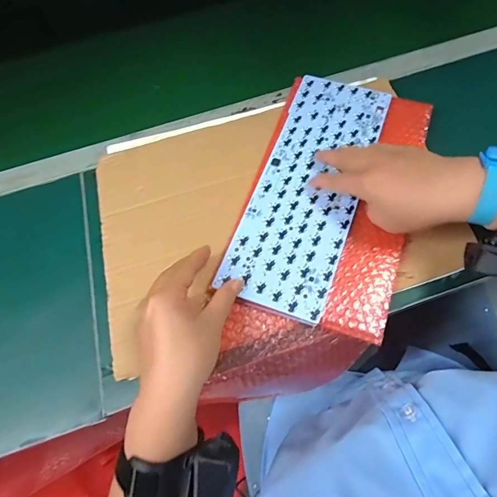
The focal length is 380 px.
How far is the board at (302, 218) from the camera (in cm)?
45.0
